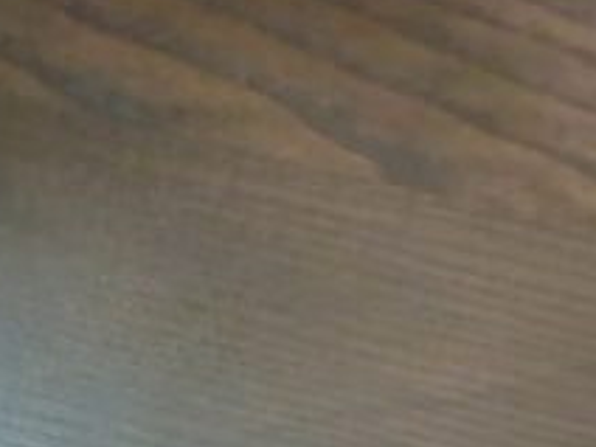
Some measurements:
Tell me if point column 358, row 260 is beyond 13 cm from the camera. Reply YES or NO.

YES

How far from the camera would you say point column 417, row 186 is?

26.4 cm

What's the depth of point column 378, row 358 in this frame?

26.2 cm

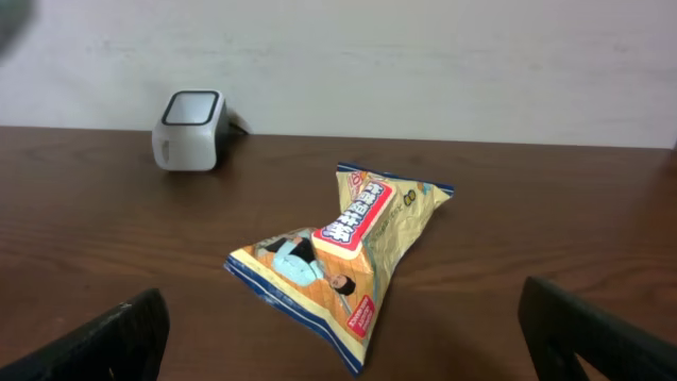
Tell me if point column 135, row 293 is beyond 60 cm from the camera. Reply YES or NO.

NO

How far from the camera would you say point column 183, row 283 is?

32.0 cm

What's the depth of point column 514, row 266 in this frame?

34.4 cm

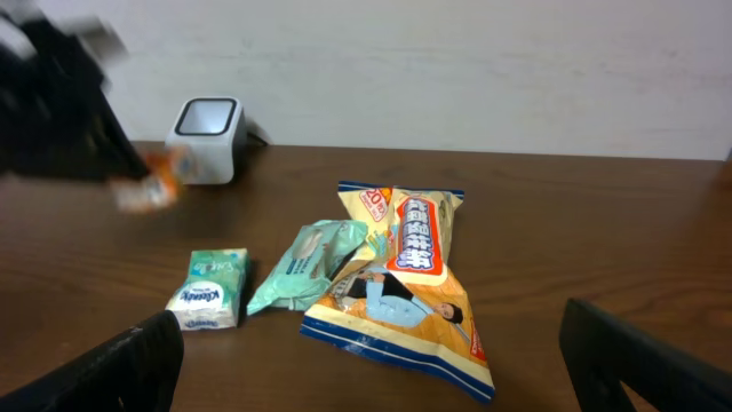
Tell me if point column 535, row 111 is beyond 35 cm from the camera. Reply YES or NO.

YES

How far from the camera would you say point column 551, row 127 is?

57.8 cm

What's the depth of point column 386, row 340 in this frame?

25.6 cm

